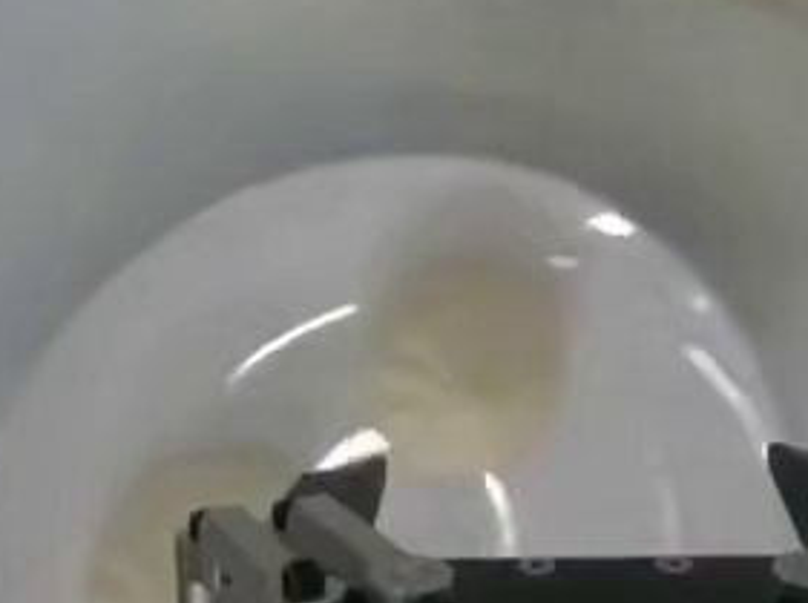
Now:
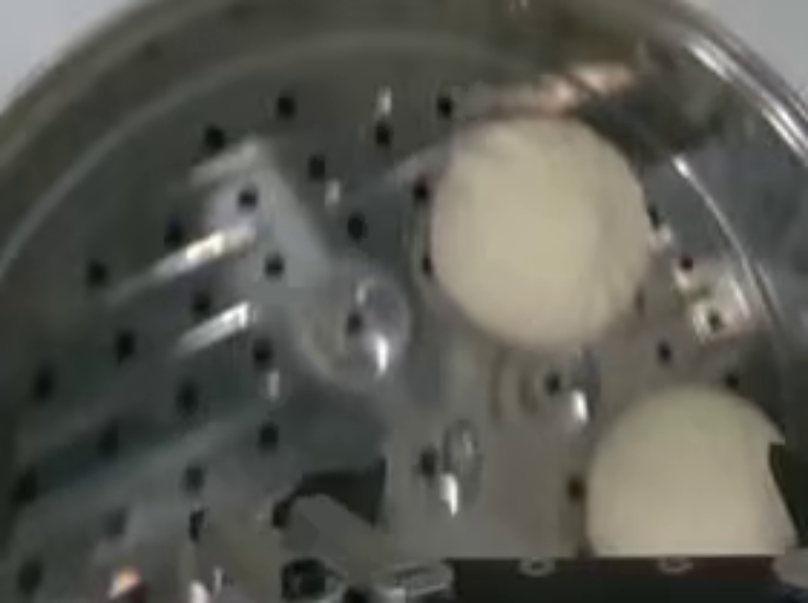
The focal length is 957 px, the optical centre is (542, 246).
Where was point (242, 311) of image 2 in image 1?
out of view
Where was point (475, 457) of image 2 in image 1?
out of view
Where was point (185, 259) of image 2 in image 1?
out of view
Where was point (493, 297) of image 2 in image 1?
out of view
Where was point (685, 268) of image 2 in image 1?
out of view
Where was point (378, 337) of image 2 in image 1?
out of view
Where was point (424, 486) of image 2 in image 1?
out of view
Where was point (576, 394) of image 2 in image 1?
out of view
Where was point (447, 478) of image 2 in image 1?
out of view
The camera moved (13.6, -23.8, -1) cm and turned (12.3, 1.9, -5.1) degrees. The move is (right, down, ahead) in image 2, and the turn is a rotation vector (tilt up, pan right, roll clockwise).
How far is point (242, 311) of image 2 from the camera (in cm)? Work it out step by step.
In image 1: out of view, so can't triangulate
Depth by eye ≈ 29.4 cm
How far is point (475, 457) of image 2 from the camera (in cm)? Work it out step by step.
In image 1: out of view, so can't triangulate
Depth by eye ≈ 31.5 cm
